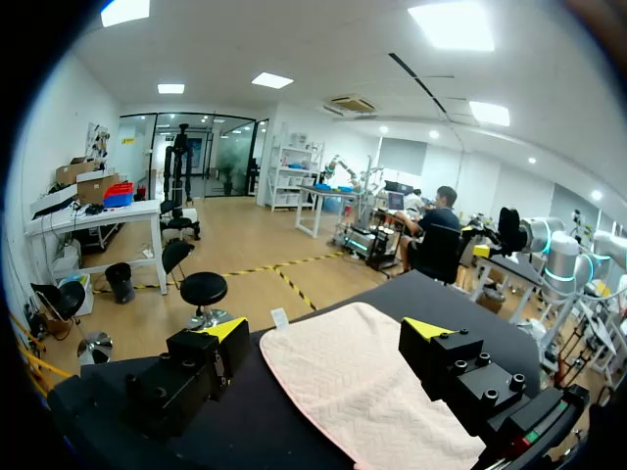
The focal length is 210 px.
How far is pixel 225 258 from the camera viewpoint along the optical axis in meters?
2.110

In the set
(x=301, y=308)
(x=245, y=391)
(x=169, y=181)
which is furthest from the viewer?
(x=169, y=181)

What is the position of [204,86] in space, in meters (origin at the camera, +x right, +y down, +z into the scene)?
(-2.068, -2.746, 2.409)

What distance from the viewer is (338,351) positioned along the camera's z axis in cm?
39.6

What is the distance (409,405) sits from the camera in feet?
0.880

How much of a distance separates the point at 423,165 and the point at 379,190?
239.4cm

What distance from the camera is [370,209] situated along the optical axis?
2887 millimetres

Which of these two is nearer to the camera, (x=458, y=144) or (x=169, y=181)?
(x=169, y=181)

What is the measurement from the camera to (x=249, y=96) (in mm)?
3065

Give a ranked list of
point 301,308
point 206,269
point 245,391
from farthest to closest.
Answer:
point 206,269
point 301,308
point 245,391

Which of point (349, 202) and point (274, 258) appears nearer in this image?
point (274, 258)

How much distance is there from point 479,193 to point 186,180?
543.2 centimetres

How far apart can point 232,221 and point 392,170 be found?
4055mm

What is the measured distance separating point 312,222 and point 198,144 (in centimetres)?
321.3

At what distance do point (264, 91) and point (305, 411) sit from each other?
4.070m

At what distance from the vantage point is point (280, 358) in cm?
35.0

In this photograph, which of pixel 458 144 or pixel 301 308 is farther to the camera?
pixel 458 144

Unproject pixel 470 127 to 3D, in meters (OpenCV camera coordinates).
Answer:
(2.364, -1.840, 2.292)

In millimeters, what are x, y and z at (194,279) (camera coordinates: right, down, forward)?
(-792, 226, 1100)

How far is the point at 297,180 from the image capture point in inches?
161.06

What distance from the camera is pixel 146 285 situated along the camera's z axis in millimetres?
1347

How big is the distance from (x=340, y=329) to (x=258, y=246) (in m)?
2.260

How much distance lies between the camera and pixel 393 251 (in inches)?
109.54
